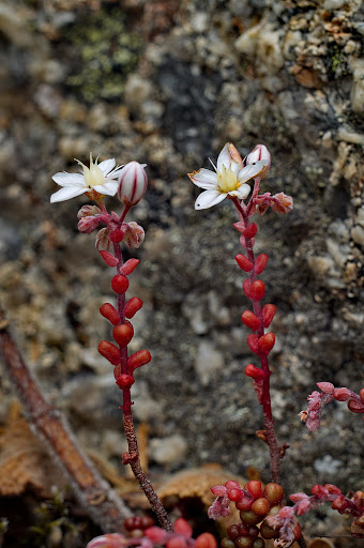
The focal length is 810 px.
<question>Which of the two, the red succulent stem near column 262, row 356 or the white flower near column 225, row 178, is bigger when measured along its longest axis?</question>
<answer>red succulent stem</answer>
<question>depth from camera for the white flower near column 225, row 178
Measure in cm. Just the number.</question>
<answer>11.7</answer>
